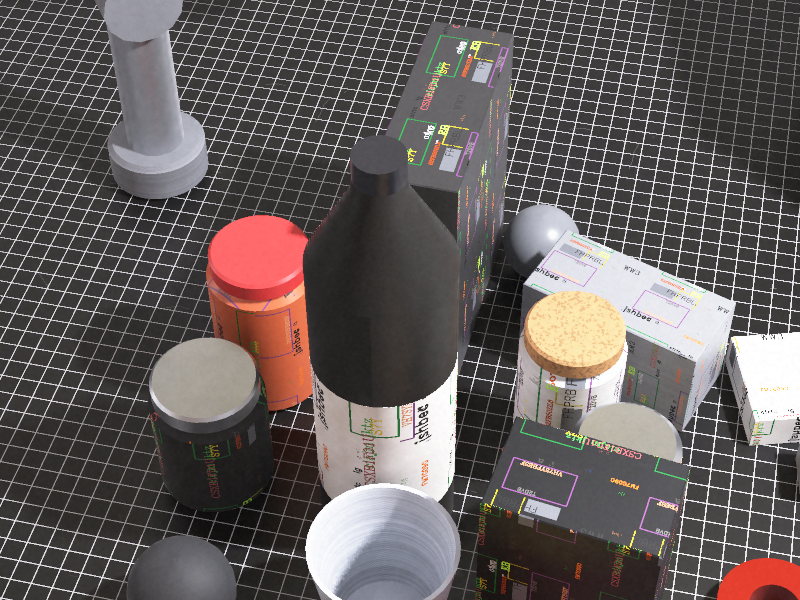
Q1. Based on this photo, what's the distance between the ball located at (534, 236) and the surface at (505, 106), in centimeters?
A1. 10.4 centimetres

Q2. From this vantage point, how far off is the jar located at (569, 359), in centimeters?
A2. 95.8 centimetres

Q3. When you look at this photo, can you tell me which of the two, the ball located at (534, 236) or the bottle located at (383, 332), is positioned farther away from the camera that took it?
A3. The ball

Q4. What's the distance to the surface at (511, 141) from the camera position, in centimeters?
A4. 128.5 centimetres

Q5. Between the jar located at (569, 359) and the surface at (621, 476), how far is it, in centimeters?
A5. 12.2 centimetres

